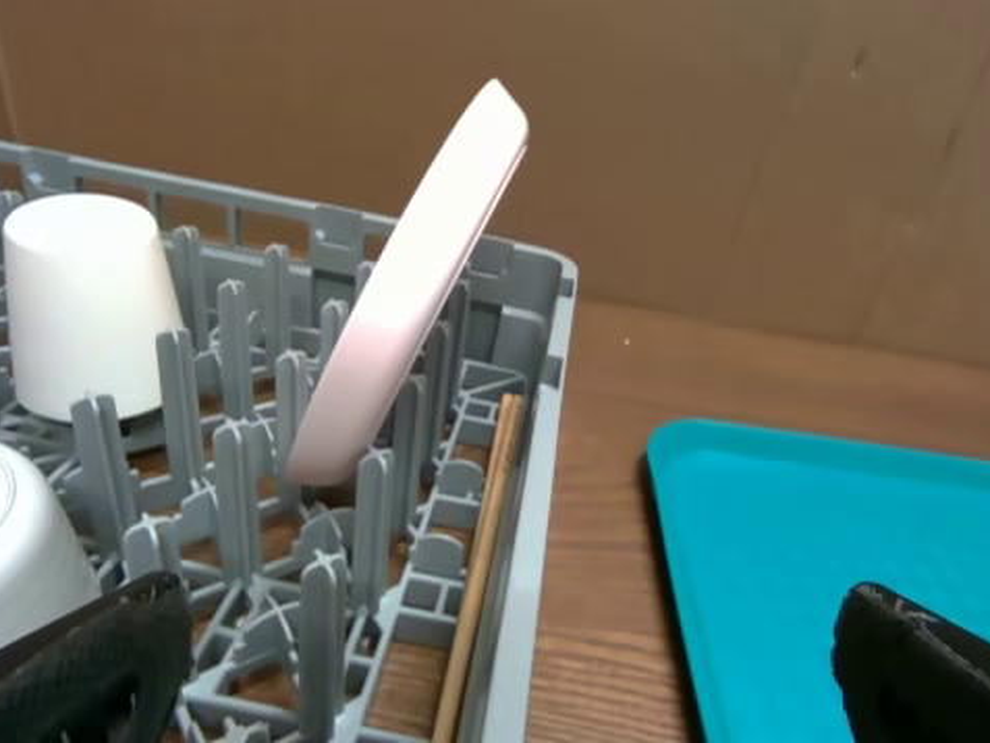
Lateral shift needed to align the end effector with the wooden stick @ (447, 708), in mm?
Left 23 mm
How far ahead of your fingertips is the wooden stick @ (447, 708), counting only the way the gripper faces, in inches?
3.2 in
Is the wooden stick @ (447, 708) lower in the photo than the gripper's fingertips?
Yes
